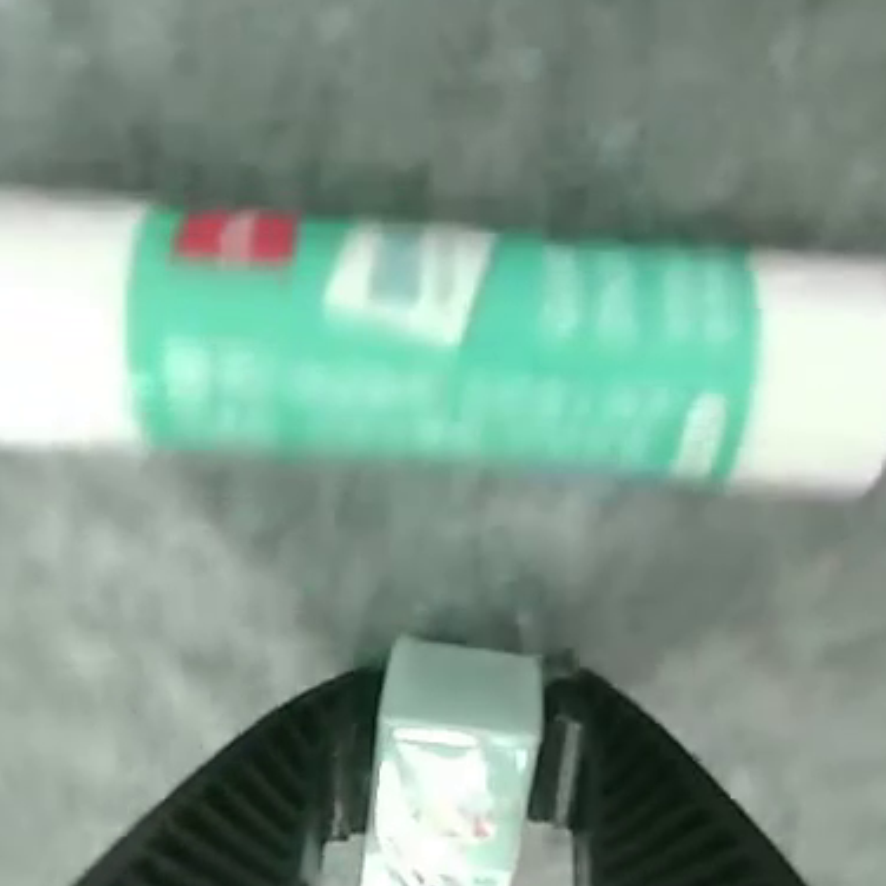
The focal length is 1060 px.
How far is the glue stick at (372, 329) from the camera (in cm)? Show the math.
Actual size ≈ 2.0 cm
Edges: (362, 459), (381, 219)
Size in pixels = √((381 − 362)² + (459 − 219)²) = 241 px
Depth = focal length × actual size / size in pixels = 1060 × 2.0 / 241 = 8.8 cm
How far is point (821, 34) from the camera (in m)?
0.091
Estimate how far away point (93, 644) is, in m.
0.121
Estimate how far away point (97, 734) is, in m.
0.127
